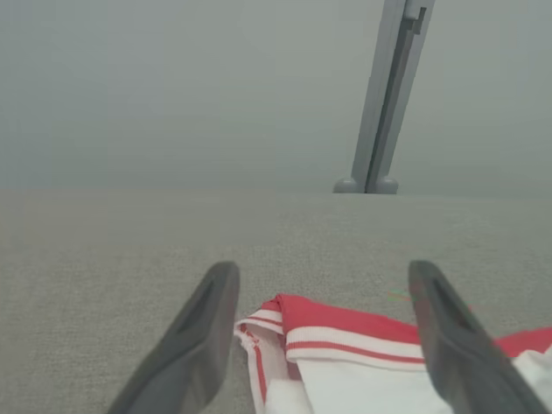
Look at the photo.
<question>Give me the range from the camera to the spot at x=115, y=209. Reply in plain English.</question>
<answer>The depth is 35.5 centimeters.</answer>
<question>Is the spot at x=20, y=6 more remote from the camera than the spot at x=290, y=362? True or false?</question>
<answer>True.</answer>
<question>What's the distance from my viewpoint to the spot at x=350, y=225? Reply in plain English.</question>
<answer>It's 34.9 centimeters away.</answer>
